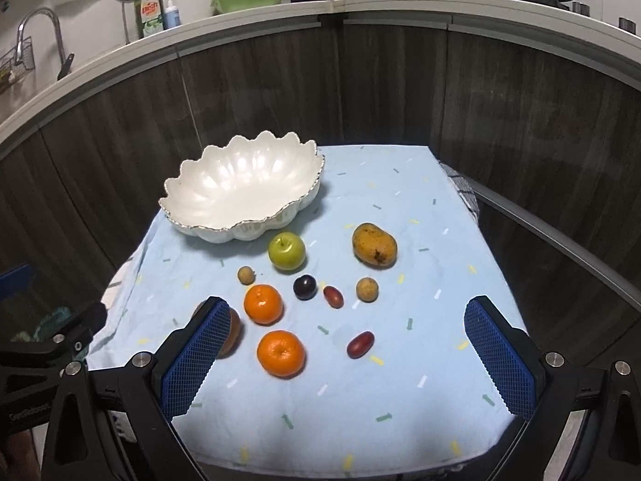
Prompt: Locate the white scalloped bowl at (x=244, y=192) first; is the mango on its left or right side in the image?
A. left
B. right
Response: B. right

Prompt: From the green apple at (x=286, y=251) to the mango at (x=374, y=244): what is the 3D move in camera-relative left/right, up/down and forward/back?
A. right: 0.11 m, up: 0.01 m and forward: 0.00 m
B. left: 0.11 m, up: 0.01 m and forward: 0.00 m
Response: A. right: 0.11 m, up: 0.01 m and forward: 0.00 m

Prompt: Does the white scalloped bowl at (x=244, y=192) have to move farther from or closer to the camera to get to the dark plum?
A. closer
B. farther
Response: A. closer

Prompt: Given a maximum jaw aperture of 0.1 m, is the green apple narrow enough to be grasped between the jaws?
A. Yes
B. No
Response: A. Yes

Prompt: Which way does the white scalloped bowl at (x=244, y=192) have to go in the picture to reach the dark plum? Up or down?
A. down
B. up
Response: A. down

